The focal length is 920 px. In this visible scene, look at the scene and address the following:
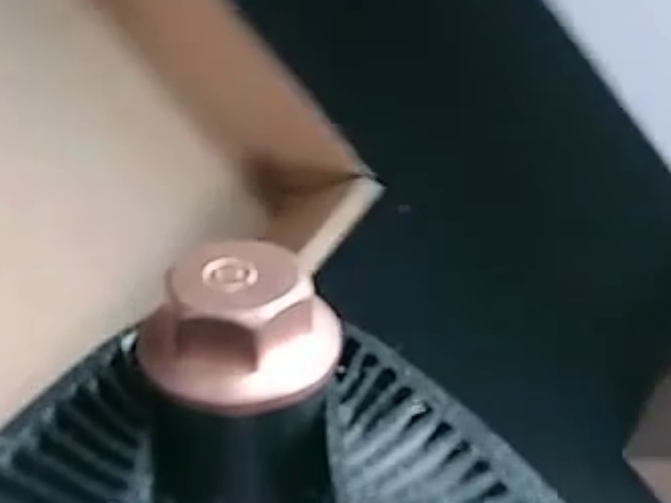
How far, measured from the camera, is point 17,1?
0.801 ft

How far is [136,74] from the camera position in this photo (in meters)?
0.259

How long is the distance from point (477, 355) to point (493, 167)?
0.222 feet

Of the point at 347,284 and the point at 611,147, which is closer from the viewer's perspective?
the point at 347,284

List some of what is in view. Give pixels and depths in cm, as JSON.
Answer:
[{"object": "dark sleeve", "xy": [236, 485], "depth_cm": 10.9}, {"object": "copper bolt", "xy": [232, 311], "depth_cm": 10.2}]

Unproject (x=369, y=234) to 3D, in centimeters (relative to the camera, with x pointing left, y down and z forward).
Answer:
(-1.1, -0.6, 30.2)

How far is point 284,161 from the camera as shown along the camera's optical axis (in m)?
0.278

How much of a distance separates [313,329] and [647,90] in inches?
11.37

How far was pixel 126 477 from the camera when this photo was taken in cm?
9.6

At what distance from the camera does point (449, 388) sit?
0.309 meters

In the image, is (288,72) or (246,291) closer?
(246,291)

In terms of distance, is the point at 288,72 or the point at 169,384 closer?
the point at 169,384

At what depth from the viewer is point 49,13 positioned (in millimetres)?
248

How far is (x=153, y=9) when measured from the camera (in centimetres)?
25.6

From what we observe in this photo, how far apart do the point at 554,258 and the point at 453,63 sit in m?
0.080

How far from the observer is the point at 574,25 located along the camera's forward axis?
0.358m

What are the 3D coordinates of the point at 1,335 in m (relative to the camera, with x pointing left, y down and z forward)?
(0.085, 0.021, 0.233)
